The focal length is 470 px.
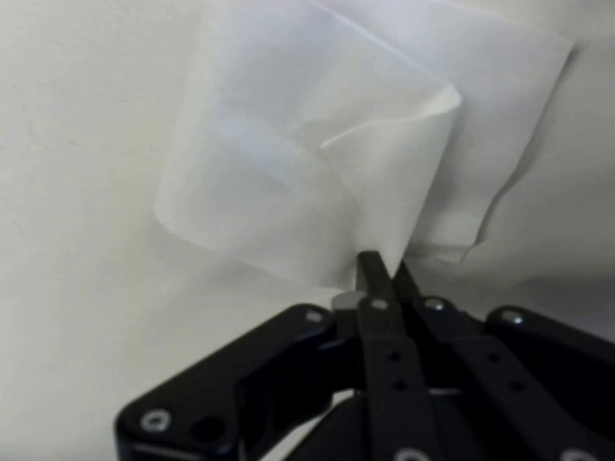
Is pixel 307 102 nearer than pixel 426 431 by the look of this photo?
No

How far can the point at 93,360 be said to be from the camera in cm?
19.2

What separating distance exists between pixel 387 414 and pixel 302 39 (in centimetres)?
10.3

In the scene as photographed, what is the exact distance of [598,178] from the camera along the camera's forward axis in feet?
0.491

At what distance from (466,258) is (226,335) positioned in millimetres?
95

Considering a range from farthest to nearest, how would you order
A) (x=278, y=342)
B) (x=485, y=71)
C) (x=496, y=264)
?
(x=496, y=264) > (x=485, y=71) > (x=278, y=342)

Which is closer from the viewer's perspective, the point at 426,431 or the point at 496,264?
the point at 426,431

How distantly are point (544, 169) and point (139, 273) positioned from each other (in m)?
0.143

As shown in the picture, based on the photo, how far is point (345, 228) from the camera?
160 millimetres

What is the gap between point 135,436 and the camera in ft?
0.263

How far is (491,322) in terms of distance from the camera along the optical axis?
123 millimetres

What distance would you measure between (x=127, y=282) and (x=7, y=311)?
5.4 centimetres

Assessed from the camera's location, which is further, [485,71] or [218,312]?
[218,312]

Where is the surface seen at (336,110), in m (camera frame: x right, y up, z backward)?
(0.009, 0.037, -0.144)

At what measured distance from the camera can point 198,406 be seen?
3.48 inches

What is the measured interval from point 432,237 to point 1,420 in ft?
0.676

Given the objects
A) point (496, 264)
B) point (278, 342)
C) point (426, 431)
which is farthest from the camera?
point (496, 264)

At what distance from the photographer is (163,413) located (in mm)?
86

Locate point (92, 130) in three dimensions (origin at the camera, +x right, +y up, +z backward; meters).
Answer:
(-0.069, 0.032, -0.150)

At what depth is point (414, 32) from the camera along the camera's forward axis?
13.4cm

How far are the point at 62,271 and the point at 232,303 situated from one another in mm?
65

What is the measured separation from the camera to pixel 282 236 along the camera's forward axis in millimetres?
161

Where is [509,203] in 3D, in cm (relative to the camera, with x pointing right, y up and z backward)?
(6.5, 0.9, -15.5)
